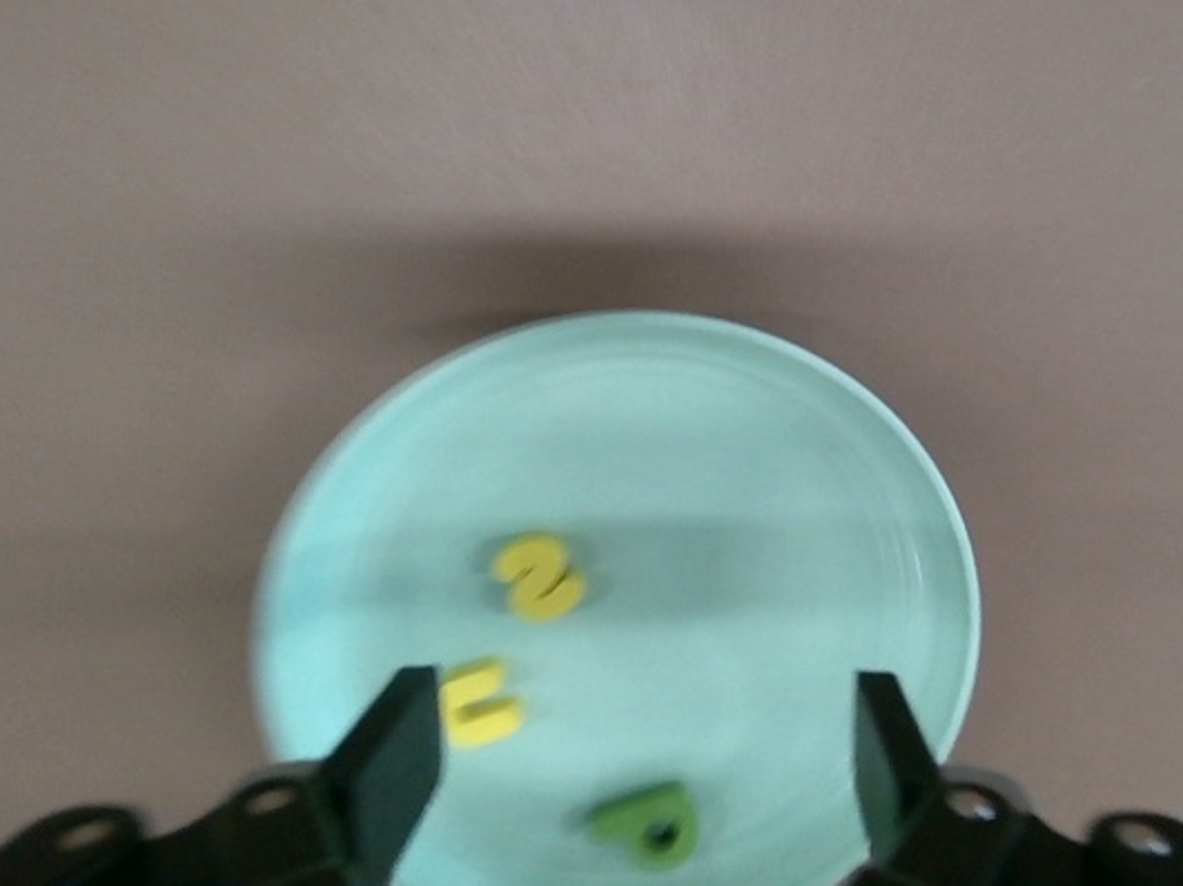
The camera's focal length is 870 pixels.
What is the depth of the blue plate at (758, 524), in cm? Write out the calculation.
Physical span ≈ 20.3 cm
Edges: (259, 617), (979, 617)
Span in pixels = 979 − 259 = 720 px
Distance from the camera = focal length × physical span / span in pixels = 870 × 20.3 / 720 = 24.5 cm
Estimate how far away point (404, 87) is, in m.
0.231
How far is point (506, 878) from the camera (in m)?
0.270
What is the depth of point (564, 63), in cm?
23.4
